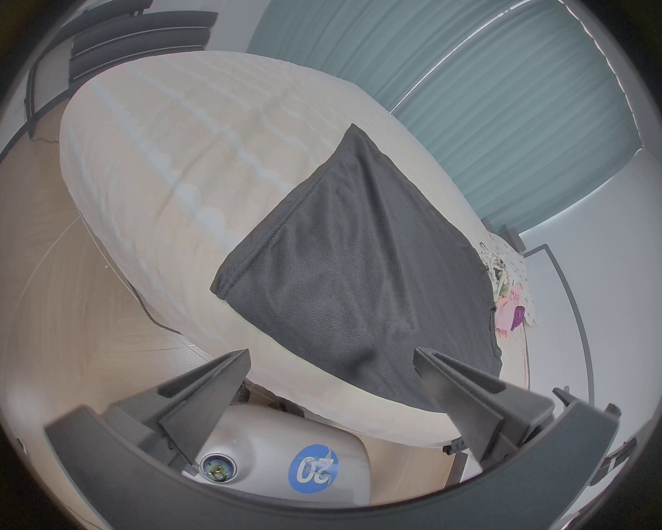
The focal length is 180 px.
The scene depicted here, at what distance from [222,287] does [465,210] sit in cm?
111.1

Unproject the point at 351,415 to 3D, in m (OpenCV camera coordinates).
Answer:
(0.022, 0.156, 0.152)

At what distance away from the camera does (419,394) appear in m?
0.16

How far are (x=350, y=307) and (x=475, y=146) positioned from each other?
1.78 meters

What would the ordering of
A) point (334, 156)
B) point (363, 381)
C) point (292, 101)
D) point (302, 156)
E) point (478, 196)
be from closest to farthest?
1. point (363, 381)
2. point (302, 156)
3. point (334, 156)
4. point (292, 101)
5. point (478, 196)

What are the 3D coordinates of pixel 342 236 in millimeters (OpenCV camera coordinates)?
(12, -27, 167)

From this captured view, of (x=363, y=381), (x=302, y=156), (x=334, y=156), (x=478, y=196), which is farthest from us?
(x=478, y=196)

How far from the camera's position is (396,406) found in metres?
0.15

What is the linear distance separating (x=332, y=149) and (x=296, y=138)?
0.196ft

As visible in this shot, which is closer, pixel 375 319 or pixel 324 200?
pixel 375 319

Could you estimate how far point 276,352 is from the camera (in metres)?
0.12

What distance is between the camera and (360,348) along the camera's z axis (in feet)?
0.45

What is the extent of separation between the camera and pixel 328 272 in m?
0.14

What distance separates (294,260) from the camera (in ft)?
0.43

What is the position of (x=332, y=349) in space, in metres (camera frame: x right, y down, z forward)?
(0.002, 0.063, 0.128)

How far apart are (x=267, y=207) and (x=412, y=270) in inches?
7.17

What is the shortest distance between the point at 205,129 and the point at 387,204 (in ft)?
0.84

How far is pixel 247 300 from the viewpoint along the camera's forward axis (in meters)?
0.11

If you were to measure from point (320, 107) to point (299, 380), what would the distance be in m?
0.48

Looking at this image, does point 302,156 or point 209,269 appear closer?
point 209,269

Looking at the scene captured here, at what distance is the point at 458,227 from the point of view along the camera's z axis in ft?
1.66

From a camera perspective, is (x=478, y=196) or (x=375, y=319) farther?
(x=478, y=196)

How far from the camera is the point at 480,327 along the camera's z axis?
1.031 feet
